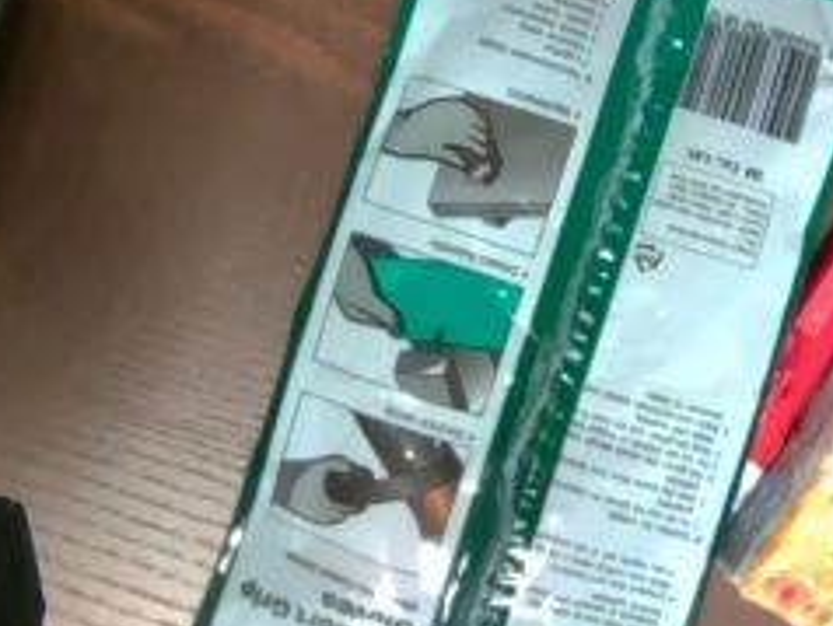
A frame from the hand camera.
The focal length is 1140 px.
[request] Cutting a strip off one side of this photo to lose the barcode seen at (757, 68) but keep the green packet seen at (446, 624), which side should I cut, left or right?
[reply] right
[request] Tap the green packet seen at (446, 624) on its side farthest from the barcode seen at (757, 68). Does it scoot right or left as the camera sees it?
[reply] right
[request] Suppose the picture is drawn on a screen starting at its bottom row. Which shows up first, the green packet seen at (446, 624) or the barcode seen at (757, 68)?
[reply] the green packet
